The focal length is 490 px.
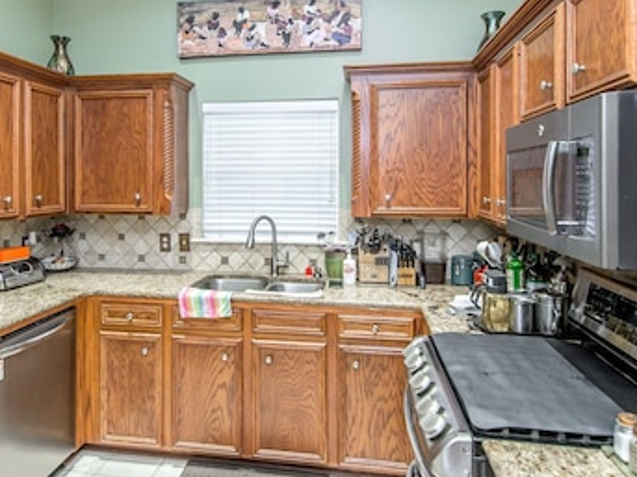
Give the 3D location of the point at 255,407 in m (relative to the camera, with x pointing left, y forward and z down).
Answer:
(0.36, 2.76, 0.91)

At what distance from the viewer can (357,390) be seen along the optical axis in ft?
8.87

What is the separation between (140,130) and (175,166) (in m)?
0.31

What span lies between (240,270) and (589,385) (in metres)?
2.22

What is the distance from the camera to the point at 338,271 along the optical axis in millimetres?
3158

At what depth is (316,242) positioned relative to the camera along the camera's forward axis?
330cm

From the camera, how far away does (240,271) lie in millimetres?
3353

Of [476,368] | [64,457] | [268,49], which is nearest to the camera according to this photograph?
[476,368]

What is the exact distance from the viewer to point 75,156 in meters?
3.06

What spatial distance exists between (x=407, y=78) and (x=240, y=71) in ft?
3.76

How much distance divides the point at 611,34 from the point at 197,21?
2.61 m

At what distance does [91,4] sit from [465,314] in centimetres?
318

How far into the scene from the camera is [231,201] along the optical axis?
11.1 feet

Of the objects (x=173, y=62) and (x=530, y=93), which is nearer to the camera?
(x=530, y=93)

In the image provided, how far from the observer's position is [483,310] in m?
2.20

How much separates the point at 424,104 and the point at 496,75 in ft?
1.57

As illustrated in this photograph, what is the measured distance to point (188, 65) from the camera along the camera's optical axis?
10.8ft

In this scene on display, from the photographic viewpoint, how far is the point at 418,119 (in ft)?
9.44

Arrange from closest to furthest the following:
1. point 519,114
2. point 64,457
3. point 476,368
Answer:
point 476,368 < point 519,114 < point 64,457

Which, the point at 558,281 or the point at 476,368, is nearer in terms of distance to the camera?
the point at 476,368

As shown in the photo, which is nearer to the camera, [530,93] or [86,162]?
[530,93]

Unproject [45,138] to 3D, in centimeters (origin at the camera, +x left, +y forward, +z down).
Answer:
(167, 284, -61)

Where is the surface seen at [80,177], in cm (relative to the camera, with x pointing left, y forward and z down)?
(156, 308, -40)
